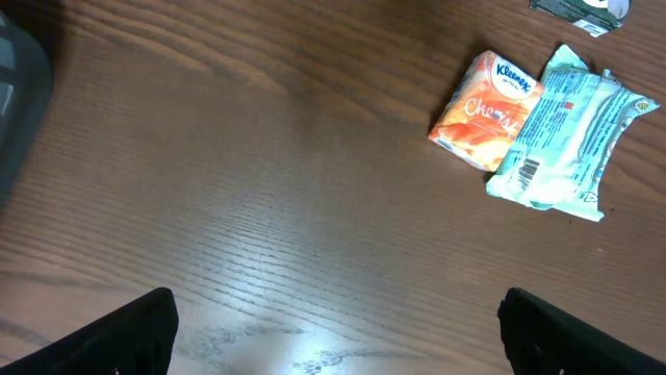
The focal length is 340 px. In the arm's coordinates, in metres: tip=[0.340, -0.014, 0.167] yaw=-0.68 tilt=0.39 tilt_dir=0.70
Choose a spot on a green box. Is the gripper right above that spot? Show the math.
Green box: at (597, 16)
Spot straight below the gripper: (315, 215)
Gap right in the image ≈ 0.207 m
Gap up in the image ≈ 0.153 m
Image right, in the arm's axes = (cos(yaw), sin(yaw)) = (cos(-0.68), sin(-0.68)) = (0.778, -0.629)
Image up, in the arm's axes = (-sin(yaw), cos(yaw)) = (0.629, 0.778)
Move = gap right · image right + gap up · image up = 0.207 · (0.778, -0.629) + 0.153 · (0.629, 0.778) = (0.257, -0.011) m
New position = tip + move = (0.340, -0.014) + (0.257, -0.011) = (0.597, -0.025) m
Length of the move = √(0.257² + (-0.011)²) = 0.257 m
Lined up (within 0.02 m)? 0.257 ≥ 0.02, so no
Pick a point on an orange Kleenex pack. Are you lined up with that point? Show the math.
Orange Kleenex pack: at (497, 94)
Spot straight below the gripper: (315, 215)
Gap right in the image ≈ 0.129 m
Gap up in the image ≈ 0.092 m
Image right, in the arm's axes = (cos(yaw), sin(yaw)) = (cos(-0.68), sin(-0.68)) = (0.778, -0.629)
Image up, in the arm's axes = (-sin(yaw), cos(yaw)) = (0.629, 0.778)
Move = gap right · image right + gap up · image up = 0.129 · (0.778, -0.629) + 0.092 · (0.629, 0.778) = (0.158, -0.010) m
New position = tip + move = (0.340, -0.014) + (0.158, -0.010) = (0.498, -0.024) m
Length of the move = √(0.158² + (-0.010)²) = 0.158 m
Lined up (within 0.02 m)? 0.158 ≥ 0.02, so no
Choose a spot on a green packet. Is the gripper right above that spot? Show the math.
Green packet: at (546, 177)
Spot straight below the gripper: (315, 215)
Gap right in the image ≈ 0.170 m
Gap up in the image ≈ 0.033 m
Image right, in the arm's axes = (cos(yaw), sin(yaw)) = (cos(-0.68), sin(-0.68)) = (0.778, -0.629)
Image up, in the arm's axes = (-sin(yaw), cos(yaw)) = (0.629, 0.778)
Move = gap right · image right + gap up · image up = 0.170 · (0.778, -0.629) + 0.033 · (0.629, 0.778) = (0.153, -0.081) m
New position = tip + move = (0.340, -0.014) + (0.153, -0.081) = (0.493, -0.095) m
Length of the move = √(0.153² + (-0.081)²) = 0.173 m
Lined up (within 0.02 m)? 0.173 ≥ 0.02, so no
